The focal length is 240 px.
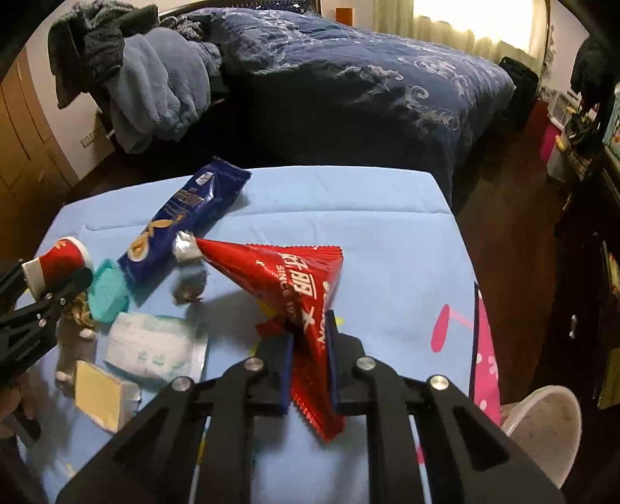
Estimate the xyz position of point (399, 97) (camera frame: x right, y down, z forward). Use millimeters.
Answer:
(144, -260, 304)

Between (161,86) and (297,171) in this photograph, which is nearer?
(297,171)

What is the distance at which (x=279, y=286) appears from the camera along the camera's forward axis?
96 millimetres

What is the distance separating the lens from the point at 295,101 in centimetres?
45.7

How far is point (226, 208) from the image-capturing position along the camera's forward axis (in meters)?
0.182

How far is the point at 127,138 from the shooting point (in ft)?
1.370

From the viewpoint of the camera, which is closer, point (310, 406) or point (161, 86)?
point (310, 406)

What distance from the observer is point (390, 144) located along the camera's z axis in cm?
36.9

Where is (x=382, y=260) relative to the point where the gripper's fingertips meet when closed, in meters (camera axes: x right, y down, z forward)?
(0.046, -0.035, 0.024)

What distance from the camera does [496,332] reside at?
0.573 metres

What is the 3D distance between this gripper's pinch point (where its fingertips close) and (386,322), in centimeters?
4.3

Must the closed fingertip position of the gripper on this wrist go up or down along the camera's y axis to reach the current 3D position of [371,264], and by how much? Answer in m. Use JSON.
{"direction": "up", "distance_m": 0.032}

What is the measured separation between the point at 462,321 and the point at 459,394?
84 mm

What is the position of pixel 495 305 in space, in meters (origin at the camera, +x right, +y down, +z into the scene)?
(0.629, 0.162, 0.624)

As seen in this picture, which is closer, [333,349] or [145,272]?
[333,349]

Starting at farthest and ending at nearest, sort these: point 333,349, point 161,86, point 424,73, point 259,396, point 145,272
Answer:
point 161,86 → point 424,73 → point 145,272 → point 333,349 → point 259,396

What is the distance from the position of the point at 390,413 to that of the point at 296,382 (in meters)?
0.058

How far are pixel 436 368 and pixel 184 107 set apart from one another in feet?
2.218

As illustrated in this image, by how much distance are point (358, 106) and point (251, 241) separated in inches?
13.77

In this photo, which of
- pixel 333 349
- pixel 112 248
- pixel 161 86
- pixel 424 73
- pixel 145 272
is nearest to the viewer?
pixel 333 349

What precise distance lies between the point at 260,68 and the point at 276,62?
0.159 feet

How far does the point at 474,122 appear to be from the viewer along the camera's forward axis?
377mm

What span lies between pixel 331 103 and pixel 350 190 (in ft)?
1.056

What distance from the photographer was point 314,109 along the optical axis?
438 mm

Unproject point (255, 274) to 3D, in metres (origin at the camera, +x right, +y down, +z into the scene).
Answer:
(-0.023, 0.007, 0.098)

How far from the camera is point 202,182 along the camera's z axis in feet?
0.604

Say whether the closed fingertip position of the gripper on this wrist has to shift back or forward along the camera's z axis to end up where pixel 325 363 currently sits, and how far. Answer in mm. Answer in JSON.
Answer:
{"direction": "back", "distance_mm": 38}
